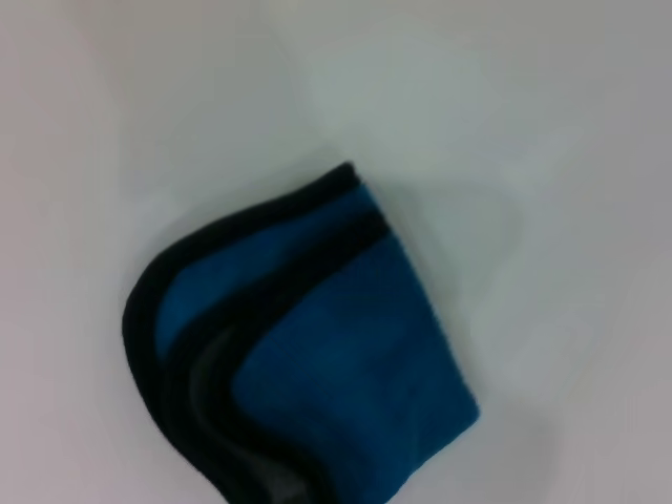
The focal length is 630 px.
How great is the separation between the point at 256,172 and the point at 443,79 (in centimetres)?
9.3

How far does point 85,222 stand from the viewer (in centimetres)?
22.4

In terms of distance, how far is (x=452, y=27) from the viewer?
0.275 metres

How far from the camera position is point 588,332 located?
1.024 feet

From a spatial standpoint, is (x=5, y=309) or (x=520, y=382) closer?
(x=5, y=309)

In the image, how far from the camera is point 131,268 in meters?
0.231

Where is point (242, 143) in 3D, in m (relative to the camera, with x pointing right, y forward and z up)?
(-0.038, 0.241, 0.042)

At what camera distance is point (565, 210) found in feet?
1.000

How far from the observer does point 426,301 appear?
0.278 m

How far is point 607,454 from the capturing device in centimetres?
31.9

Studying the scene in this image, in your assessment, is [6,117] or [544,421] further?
[544,421]

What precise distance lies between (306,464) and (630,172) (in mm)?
209

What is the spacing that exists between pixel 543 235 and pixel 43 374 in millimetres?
219

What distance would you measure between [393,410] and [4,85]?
0.190 metres

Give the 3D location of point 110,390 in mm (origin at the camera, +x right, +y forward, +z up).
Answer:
(-85, 235, -50)

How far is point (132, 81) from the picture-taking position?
0.738ft

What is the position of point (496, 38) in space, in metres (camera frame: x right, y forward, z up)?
(0.068, 0.285, 0.096)

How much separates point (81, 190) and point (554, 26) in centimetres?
22.1

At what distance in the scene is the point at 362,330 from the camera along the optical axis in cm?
26.4

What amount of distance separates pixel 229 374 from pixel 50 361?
2.49 inches

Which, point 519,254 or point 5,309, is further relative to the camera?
point 519,254
